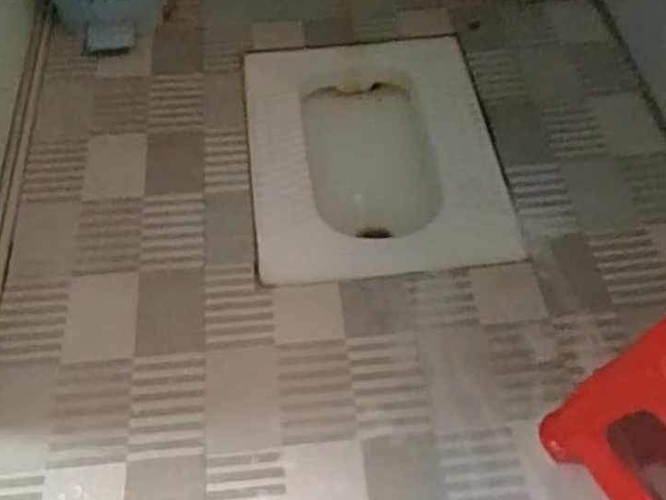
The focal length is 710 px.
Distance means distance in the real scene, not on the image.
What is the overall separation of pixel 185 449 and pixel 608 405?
518 mm

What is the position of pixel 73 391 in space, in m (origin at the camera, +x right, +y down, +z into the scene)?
(-0.352, 0.191, 0.968)

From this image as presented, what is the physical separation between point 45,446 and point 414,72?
938mm

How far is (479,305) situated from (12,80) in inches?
33.19

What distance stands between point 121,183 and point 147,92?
231 mm

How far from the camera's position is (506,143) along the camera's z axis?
1268 millimetres

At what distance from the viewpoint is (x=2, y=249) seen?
1122 mm

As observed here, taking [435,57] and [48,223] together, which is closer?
[48,223]

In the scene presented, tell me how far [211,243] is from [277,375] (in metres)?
0.266

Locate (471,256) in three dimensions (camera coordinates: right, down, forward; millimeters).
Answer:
(215, 10, 1109)

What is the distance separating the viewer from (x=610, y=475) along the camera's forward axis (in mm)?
805

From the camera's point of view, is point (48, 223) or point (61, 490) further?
point (48, 223)

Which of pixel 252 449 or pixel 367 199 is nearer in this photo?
pixel 252 449

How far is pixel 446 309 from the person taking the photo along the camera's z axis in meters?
1.055

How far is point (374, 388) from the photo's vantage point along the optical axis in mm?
981

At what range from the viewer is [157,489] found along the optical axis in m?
0.887

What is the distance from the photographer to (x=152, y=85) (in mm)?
1351

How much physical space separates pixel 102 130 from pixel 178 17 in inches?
11.95

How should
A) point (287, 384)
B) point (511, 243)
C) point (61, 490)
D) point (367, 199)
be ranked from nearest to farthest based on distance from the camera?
point (61, 490) → point (287, 384) → point (511, 243) → point (367, 199)

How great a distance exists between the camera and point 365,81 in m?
1.407

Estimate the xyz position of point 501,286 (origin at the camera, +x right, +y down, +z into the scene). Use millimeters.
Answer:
(254, 55, 1078)

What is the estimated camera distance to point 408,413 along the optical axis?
0.956 metres

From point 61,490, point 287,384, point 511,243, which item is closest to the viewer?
point 61,490
